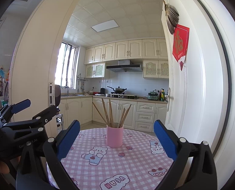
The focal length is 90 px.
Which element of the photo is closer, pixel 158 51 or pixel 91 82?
pixel 158 51

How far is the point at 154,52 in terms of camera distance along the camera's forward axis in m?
1.91

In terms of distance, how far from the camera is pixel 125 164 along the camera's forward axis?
27.3 cm

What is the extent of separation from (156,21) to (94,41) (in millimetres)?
1751

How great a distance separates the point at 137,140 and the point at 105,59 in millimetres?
2368

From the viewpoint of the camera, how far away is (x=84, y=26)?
152.6cm

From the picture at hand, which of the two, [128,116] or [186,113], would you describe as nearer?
[186,113]

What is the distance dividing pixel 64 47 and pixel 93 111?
6.692 ft

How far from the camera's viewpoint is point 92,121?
2.47 metres

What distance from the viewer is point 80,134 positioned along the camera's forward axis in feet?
1.60

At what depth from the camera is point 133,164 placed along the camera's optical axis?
274 mm

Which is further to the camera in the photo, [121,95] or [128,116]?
[121,95]

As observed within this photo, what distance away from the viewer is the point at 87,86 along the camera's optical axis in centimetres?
300.5

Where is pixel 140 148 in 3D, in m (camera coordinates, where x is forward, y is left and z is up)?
(0.388, -0.110, -0.257)

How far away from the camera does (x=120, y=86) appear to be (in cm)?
268.0

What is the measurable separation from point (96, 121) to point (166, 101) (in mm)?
1824

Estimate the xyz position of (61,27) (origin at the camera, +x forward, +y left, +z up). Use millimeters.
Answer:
(384, 353, 428)
